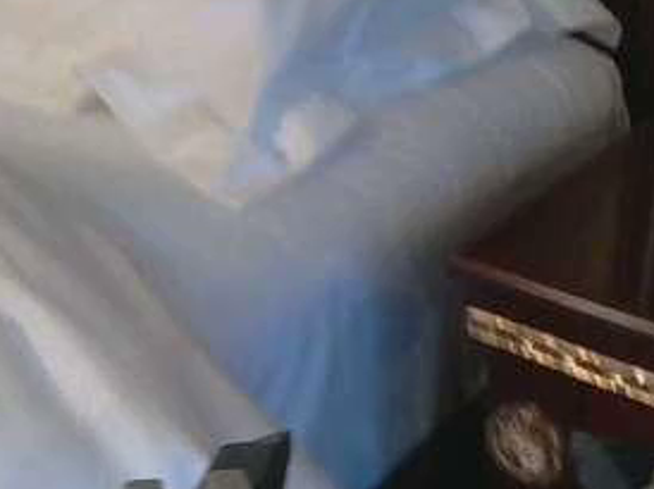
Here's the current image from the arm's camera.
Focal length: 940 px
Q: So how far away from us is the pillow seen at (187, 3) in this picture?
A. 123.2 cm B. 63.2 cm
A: B. 63.2 cm
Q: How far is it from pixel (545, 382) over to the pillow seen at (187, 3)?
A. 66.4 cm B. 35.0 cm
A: B. 35.0 cm
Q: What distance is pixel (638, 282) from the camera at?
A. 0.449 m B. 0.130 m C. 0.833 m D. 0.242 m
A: A. 0.449 m
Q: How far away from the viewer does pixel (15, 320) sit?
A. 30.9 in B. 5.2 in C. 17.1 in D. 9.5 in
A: C. 17.1 in
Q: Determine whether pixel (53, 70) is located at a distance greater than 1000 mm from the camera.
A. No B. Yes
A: A. No
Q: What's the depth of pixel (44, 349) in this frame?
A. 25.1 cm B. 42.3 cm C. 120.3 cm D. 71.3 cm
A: B. 42.3 cm
